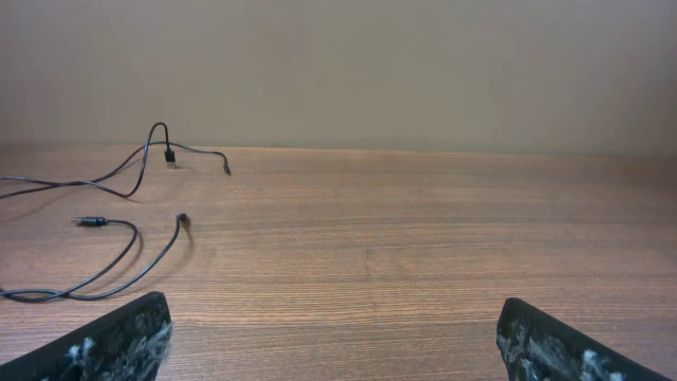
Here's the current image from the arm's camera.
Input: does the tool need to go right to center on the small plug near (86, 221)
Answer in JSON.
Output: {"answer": false}
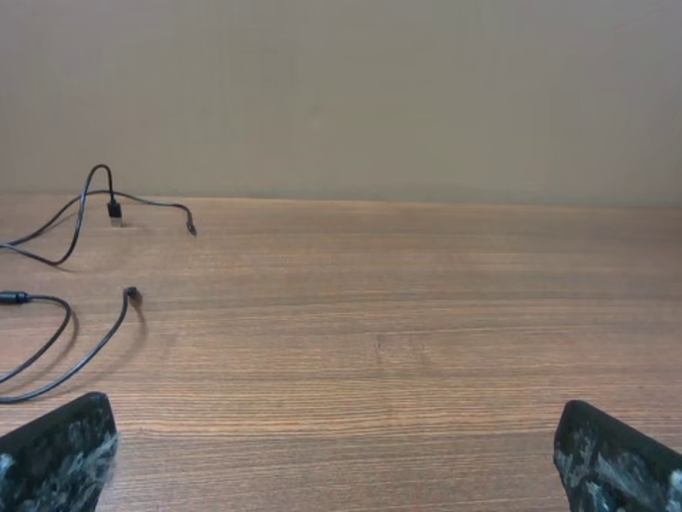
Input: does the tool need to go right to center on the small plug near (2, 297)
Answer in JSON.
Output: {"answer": false}
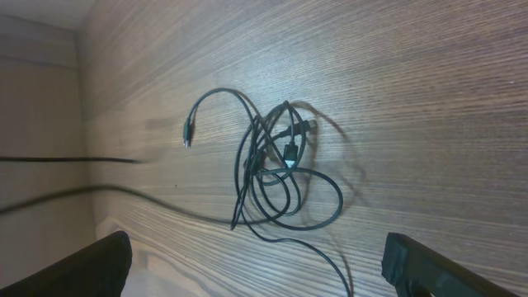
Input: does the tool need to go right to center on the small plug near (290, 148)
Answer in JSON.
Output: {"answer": true}
